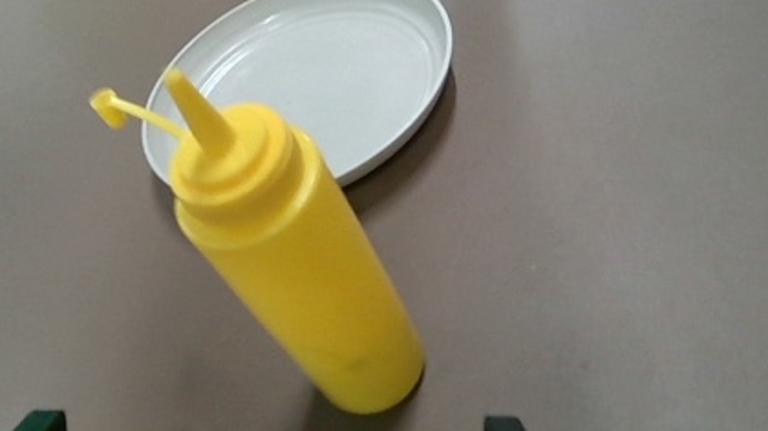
Camera distance of the bottle seen at (260, 205)? No need to be exact. Write numbers in words. -> One hundred ninety-six millimetres.
Is the bottle seen at (260, 205) more than 20 millimetres wide, edge to edge? True or false? -> True.
